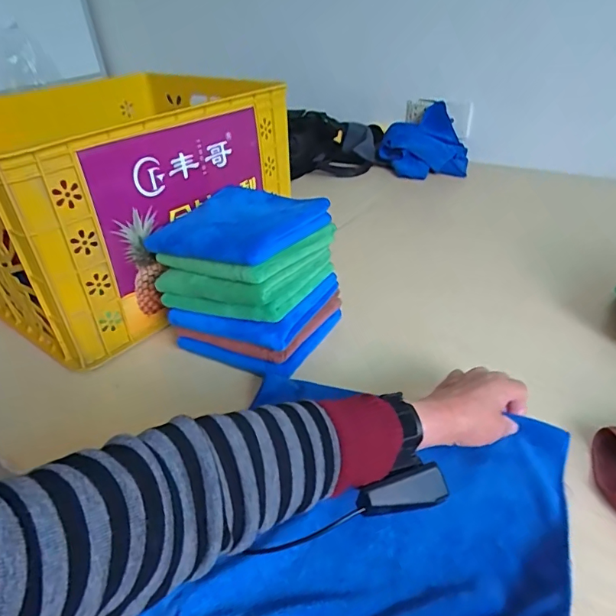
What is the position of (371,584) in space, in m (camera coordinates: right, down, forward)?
(0.050, 0.218, 0.367)

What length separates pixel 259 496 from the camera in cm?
29.7

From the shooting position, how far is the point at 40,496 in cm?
21.8

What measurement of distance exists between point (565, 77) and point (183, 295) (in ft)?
4.05

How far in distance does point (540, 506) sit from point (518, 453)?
0.06 metres

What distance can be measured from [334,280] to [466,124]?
92.2 cm

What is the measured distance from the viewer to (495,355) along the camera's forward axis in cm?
63.2

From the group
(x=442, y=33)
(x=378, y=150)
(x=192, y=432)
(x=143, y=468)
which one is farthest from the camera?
(x=442, y=33)

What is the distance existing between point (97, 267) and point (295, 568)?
0.42 m

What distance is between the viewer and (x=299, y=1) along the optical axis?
1.00m

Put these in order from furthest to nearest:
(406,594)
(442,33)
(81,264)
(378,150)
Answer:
(442,33) → (378,150) → (81,264) → (406,594)

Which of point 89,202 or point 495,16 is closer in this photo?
point 89,202

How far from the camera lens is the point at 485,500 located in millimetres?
423

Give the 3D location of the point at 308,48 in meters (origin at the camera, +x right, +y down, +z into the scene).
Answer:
(0.001, -0.658, 1.176)

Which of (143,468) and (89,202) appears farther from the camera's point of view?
(89,202)

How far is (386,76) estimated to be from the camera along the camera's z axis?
59.26 inches

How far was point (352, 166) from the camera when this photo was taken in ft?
4.38

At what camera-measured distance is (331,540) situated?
397 mm

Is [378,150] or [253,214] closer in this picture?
[253,214]

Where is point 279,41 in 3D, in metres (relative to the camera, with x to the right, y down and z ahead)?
(-0.066, -0.616, 1.074)

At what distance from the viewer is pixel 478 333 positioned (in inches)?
25.93

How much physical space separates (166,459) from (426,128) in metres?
1.30

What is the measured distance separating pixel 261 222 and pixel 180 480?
33.7cm
